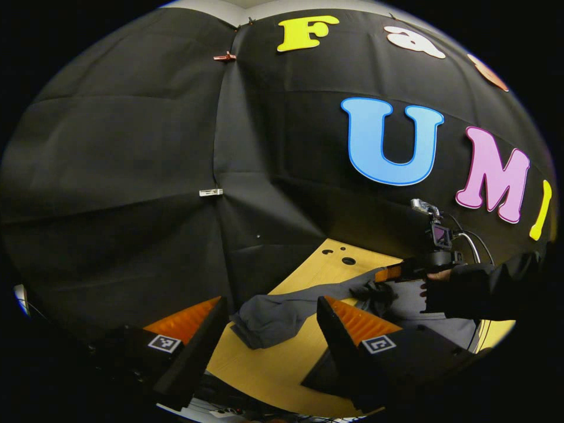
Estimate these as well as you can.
Judging by eye, the long sleeve seen at <274, 317> is 37cm from the camera.
Judging by eye, point <293, 333> is 33cm from the camera.
Judging by eye, point <386, 128> is 46cm from the camera.
Judging by eye, point <244, 131> is 67cm from the camera.
Judging by eye, point <134, 115> is 37cm from the camera.
